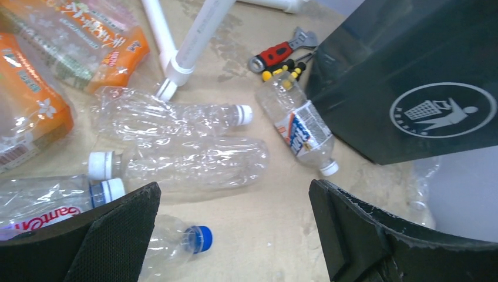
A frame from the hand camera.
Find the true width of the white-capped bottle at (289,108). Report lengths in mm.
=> 72 mm
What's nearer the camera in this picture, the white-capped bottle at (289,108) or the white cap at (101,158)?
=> the white cap
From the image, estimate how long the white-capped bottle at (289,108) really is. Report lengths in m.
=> 0.194 m
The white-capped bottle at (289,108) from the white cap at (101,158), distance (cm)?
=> 28.1 cm
